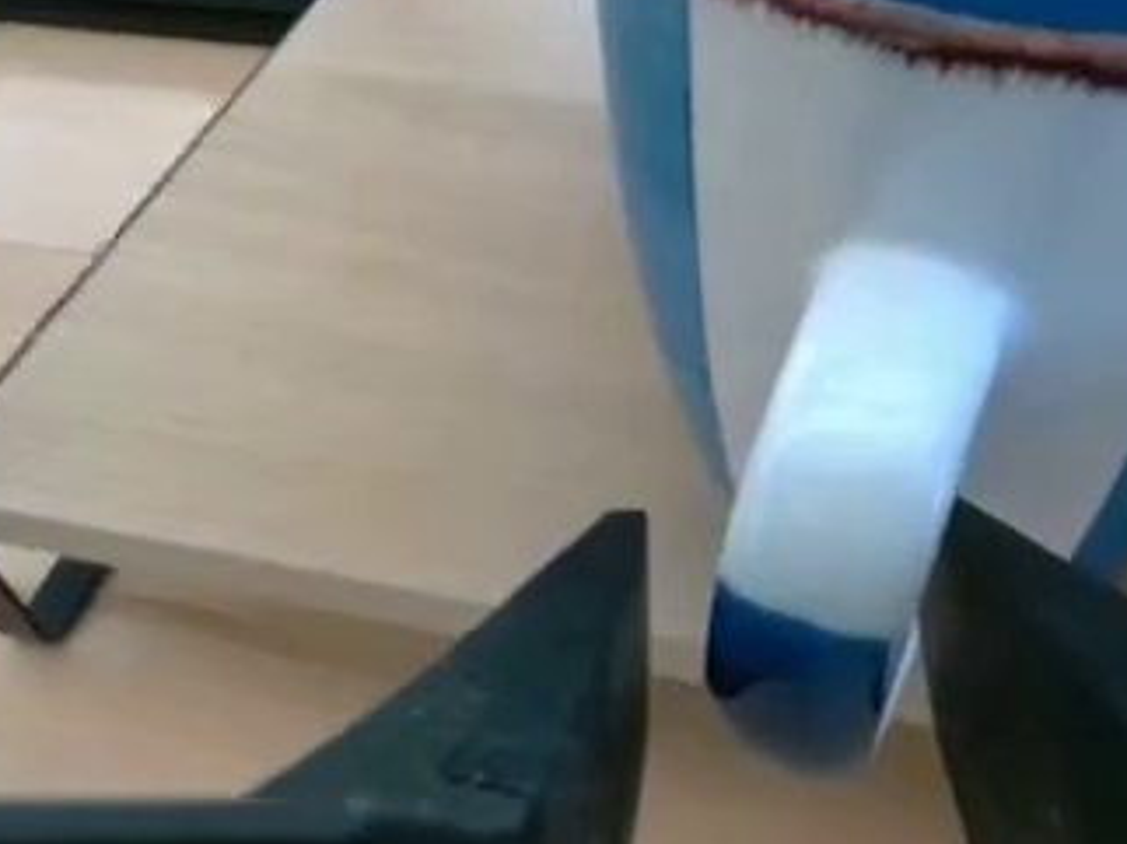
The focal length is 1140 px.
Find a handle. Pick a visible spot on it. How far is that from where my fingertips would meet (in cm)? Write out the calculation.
Where the fingertips would meet: pixel (787, 562), depth ≈ 10.9 cm
Handle: pixel (855, 471), depth ≈ 8.8 cm
Forward = object depth - fingertip depth = 8.8 - 10.9 = -2.1 cm
Right of the fingertips ≈ 0.3 cm
Down from the fingertips ≈ -1.1 cm
Total distance = √(forward² + right² + down²) = √((-2.1)² + 0.3² + (-1.1)²) = 2.4 cm
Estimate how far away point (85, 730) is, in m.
0.205
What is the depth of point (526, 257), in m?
0.224
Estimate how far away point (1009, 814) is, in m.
0.083
